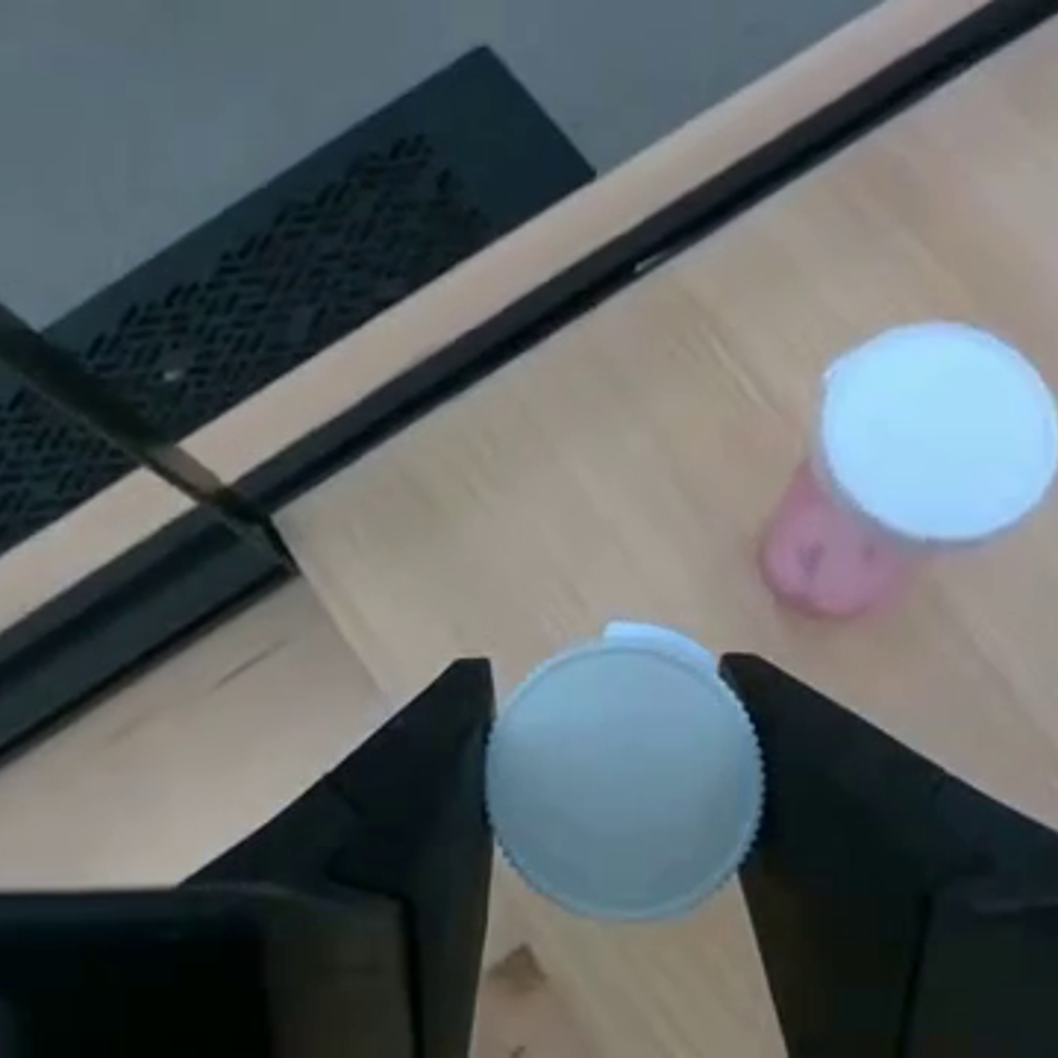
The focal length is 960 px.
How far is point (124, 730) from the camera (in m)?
0.21
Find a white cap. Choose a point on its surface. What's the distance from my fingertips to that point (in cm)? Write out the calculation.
Where the fingertips would meet: at (600, 705), depth ≈ 11.0 cm
White cap: at (936, 439), depth ≈ 10.5 cm
Ahead = object depth - fingertip depth = 10.5 - 11.0 = -0.5 cm
Right of the fingertips ≈ 3.7 cm
Down from the fingertips ≈ -3.0 cm
Distance = sqrt(ahead^2 + right^2 + down^2) = sqrt((-0.5)^2 + 3.7^2 + (-3.0)^2) = 4.8 cm
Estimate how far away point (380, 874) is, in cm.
6.2
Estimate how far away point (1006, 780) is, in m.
0.15
